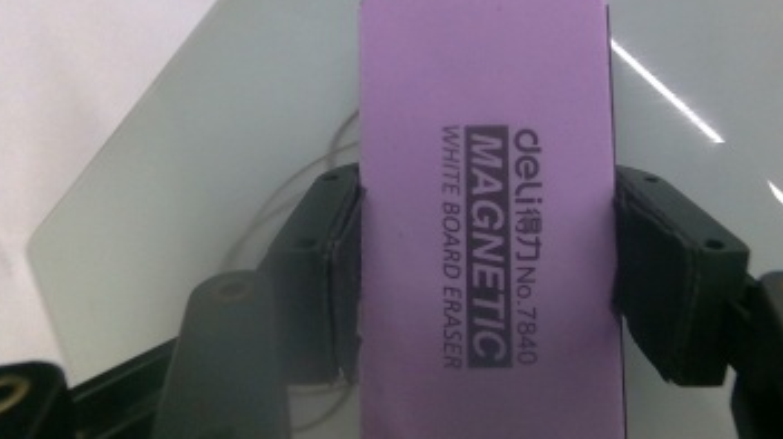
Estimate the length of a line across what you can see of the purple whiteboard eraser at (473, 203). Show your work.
True size ≈ 4.2 cm
Edge pixels: (364, 203), (612, 203)
Size in the image = 612 − 364 = 248 px
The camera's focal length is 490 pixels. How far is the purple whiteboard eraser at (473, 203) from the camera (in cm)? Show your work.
Depth = focal length × true size ÷ size in the image = 490 × 4.2 ÷ 248 = 8.3 cm
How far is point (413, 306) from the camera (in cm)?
8.1
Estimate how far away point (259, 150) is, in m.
0.164
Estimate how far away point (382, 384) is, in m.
0.082
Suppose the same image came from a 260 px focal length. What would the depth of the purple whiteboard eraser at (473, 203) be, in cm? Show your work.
Depth = focal length × true size ÷ size in the image = 260 × 4.2 ÷ 248 = 4.4 cm
